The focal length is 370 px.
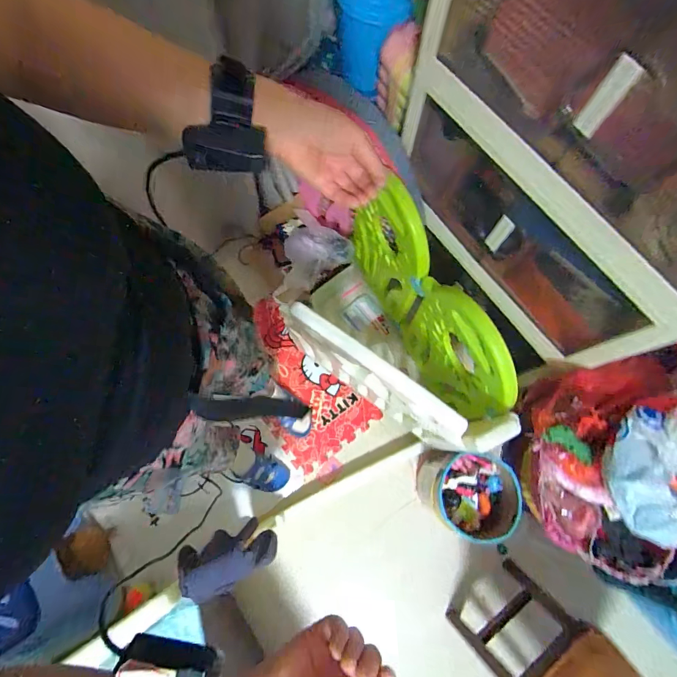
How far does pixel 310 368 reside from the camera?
1.325 meters

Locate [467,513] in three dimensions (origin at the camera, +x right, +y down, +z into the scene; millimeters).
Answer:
(361, 487, 1042)

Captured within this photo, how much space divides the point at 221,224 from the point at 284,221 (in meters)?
0.218

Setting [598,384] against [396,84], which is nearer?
[598,384]

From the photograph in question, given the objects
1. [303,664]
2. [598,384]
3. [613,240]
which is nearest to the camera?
[303,664]

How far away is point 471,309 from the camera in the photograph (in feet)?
2.662

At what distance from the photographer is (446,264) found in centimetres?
109.7

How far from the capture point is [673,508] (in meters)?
0.644

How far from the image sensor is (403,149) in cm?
95.8

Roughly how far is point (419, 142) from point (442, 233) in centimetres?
23.9

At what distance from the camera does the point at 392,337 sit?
136.1 cm

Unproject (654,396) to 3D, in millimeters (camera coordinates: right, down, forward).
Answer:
(612, 112, 724)

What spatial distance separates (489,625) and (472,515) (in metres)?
0.314

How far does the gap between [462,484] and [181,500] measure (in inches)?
35.19

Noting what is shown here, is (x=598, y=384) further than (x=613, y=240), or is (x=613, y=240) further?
(x=598, y=384)

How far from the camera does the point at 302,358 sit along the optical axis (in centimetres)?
133.2

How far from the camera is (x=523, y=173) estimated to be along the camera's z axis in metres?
0.707

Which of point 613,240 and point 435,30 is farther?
point 435,30

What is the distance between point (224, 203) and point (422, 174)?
66.0 cm

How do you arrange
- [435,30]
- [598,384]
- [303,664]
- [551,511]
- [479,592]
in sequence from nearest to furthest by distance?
[303,664], [435,30], [598,384], [551,511], [479,592]

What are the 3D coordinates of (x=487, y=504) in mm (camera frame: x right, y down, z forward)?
(410, 456, 1030)

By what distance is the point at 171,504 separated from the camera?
1227 mm

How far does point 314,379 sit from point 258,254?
48.5 centimetres
